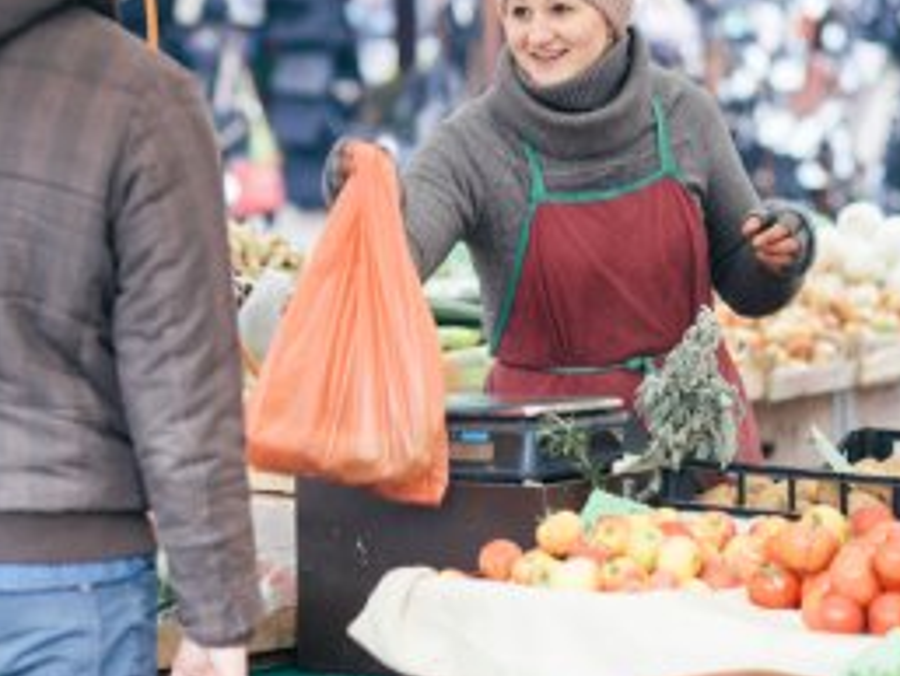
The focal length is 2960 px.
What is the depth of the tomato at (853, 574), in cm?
448.4
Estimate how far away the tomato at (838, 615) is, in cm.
445.3
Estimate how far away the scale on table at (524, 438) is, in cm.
508.6
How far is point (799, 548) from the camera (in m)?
4.64
